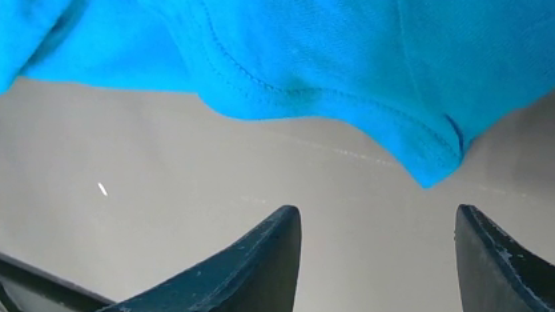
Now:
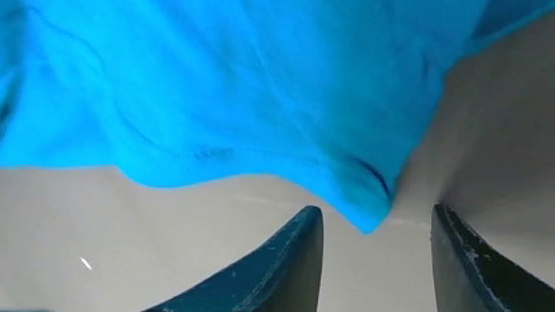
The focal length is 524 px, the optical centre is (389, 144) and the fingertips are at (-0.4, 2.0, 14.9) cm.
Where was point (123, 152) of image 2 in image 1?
[206, 79]
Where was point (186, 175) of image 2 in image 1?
[267, 109]
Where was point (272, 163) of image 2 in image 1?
[356, 109]
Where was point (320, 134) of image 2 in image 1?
[429, 85]
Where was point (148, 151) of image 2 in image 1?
[239, 80]
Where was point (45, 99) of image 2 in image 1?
[111, 16]
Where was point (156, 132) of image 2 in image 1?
[255, 63]
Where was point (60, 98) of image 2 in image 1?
[128, 17]
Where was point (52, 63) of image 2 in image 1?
out of view
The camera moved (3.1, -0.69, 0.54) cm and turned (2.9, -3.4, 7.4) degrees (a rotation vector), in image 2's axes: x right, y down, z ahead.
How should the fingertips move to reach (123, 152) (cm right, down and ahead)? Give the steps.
Match in image 1: (206, 79)
Lens distortion: small
With the camera's turn undone = (206, 79) rotated by (-2.9, 3.4, -7.4) degrees = (236, 128)
Parallax in x = 236 - 123 = 113 px
Pixels from centre = 236 - 389 = -153 px
Depth = (focal length * move right - pixels from centre * move ahead) / parallax = (524 * 3.1 - (-153) * 0.54) / 113 = (1624.4 - (-82.62)) / 113 = 1707.02 / 113 = 15.1 cm
Right of the camera = (x - centre x) * depth / focal length = (123 - 389) * 15.1 / 524 = -7.7 cm
Down from the camera = (y - centre y) * depth / focal length = (152 - 144) * 15.1 / 524 = 0.2 cm
From the fingertips = (right, down, depth) - fingertips = (-7.7, 0.2, 15.1) - (-0.4, 2.0, 14.9) = (-7.3, -1.8, 0.2) cm
Between the fingers? no
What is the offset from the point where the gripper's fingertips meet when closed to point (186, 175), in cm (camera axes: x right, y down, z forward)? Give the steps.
Match in image 1: (267, 109)
Lens distortion: small
With the camera's turn undone = (267, 109) rotated by (-2.9, 3.4, -7.4) degrees = (298, 150)
Parallax in x = 298 - 186 = 112 px
Pixels from centre = 298 - 389 = -91 px
Depth = (focal length * move right - pixels from centre * move ahead) / parallax = (524 * 3.1 - (-91) * 0.54) / 112 = (1624.4 - (-49.14)) / 112 = 1673.54 / 112 = 14.9 cm
Right of the camera = (x - centre x) * depth / focal length = (186 - 389) * 14.9 / 524 = -5.8 cm
Down from the camera = (y - centre y) * depth / focal length = (175 - 144) * 14.9 / 524 = 0.9 cm
From the fingertips = (right, down, depth) - fingertips = (-5.8, 0.9, 14.9) - (-0.4, 2.0, 14.9) = (-5.4, -1.1, 0.0) cm
Between the fingers? no
